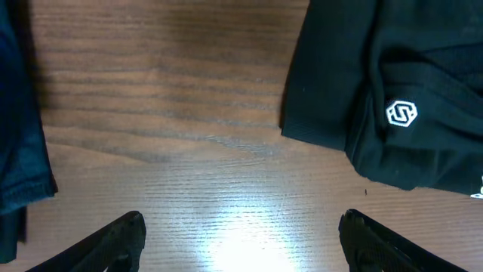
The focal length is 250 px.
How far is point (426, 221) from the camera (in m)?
0.214
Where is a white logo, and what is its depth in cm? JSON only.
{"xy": [401, 112], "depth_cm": 16.0}
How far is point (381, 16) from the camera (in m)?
0.181
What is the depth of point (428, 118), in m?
0.171
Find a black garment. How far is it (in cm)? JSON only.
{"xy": [389, 52], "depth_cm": 17.6}
